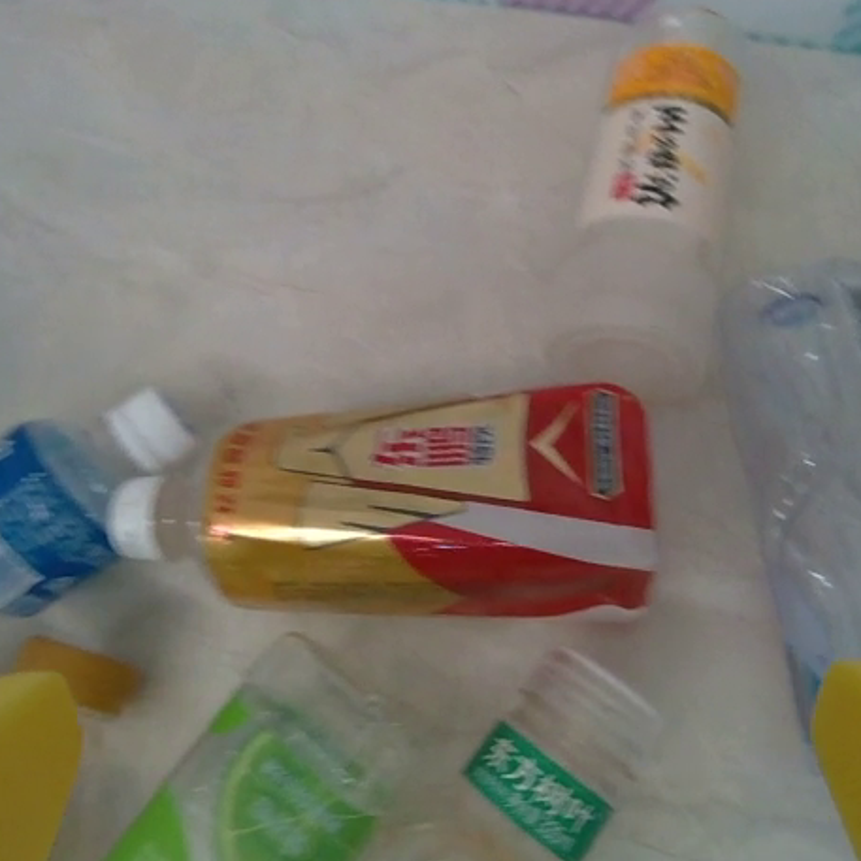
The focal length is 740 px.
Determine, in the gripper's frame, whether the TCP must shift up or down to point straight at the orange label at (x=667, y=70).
up
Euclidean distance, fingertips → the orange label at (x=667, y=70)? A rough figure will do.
about 26cm
